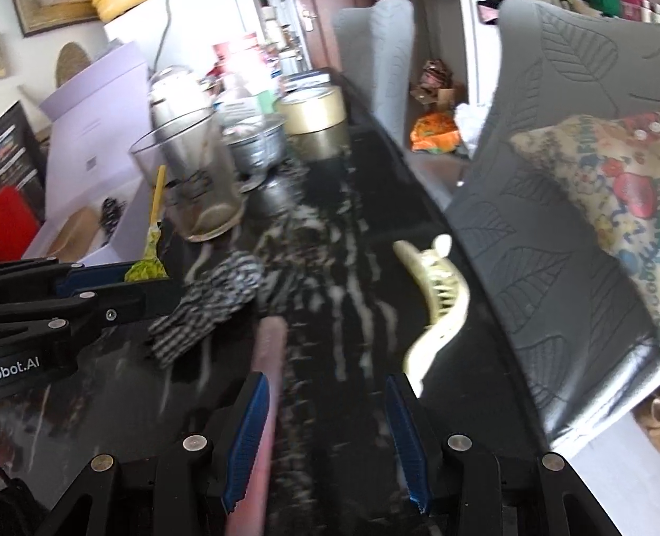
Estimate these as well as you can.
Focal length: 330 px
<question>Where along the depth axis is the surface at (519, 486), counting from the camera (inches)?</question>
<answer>2.3 inches</answer>
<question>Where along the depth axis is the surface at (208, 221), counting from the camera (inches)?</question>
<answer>11.0 inches</answer>
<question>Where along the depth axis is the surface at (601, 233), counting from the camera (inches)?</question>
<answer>6.3 inches</answer>
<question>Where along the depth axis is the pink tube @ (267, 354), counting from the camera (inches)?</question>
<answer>7.1 inches</answer>
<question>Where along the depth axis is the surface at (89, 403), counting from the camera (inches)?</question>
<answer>7.2 inches</answer>
